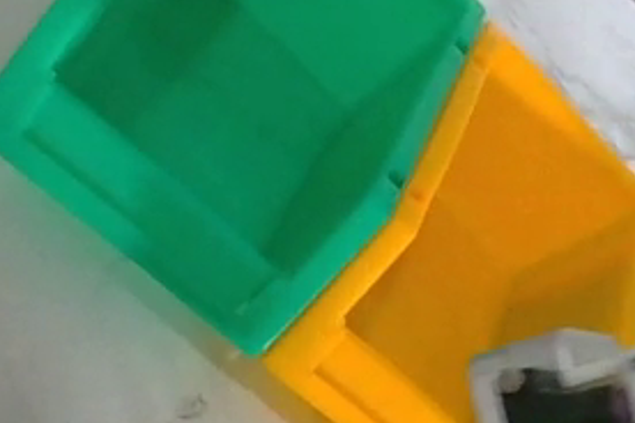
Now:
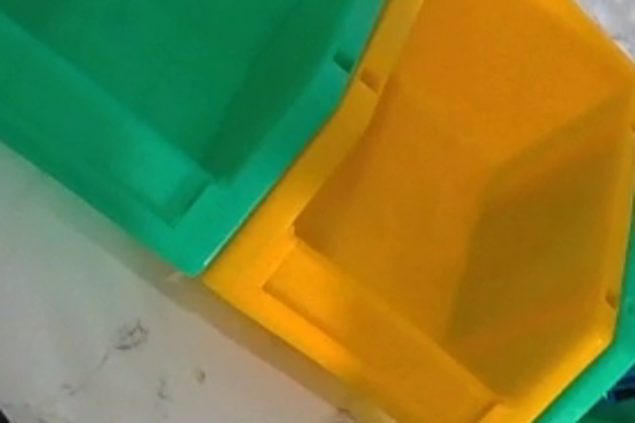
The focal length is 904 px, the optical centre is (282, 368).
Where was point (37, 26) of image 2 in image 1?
[126, 131]
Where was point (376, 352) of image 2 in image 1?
out of view
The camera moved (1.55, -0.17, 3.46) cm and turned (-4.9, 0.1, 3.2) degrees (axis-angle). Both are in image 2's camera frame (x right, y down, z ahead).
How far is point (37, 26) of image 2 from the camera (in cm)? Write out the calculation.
Match in image 1: (126, 131)
Lens distortion: small
With the camera's turn undone = (126, 131) rotated by (4.9, -0.1, -3.2) degrees = (105, 56)
Disparity in x = 105 − 37 = 68 px
Pixels from centre = 105 − 282 = -177 px
Depth = (focal length × move right − pixels from centre × move ahead) ÷ disparity = (904 × 1.55 − (-177) × 3.46) ÷ 68 = (1401.2 − (-612.42)) ÷ 68 = 2013.62 ÷ 68 = 29.6 cm
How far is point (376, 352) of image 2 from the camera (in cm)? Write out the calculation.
Match in image 1: out of view, so can't triangulate
Depth ≈ 29.3 cm
